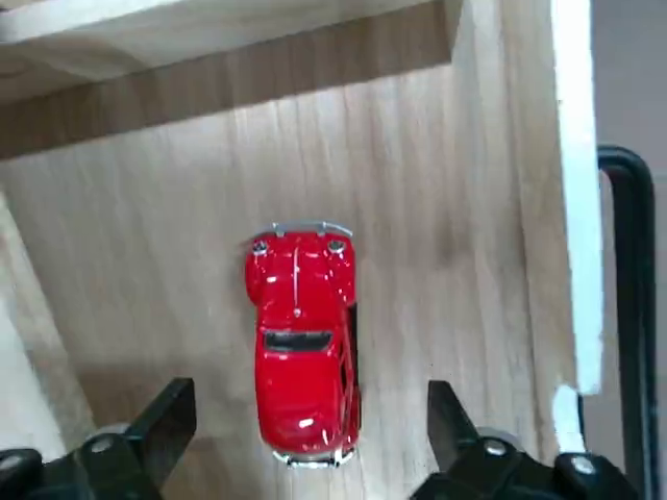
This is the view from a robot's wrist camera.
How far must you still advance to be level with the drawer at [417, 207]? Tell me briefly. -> Roughly 2 cm.
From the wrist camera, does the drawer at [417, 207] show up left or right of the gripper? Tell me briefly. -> Looks like right.
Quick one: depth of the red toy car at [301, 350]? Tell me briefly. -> Estimated at 15 cm.
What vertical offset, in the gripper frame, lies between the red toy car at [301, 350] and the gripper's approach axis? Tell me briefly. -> Target offset 2 cm up.
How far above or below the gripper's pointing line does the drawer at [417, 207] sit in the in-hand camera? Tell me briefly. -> A correction of 7 cm up.
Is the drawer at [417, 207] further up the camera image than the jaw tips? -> Yes.
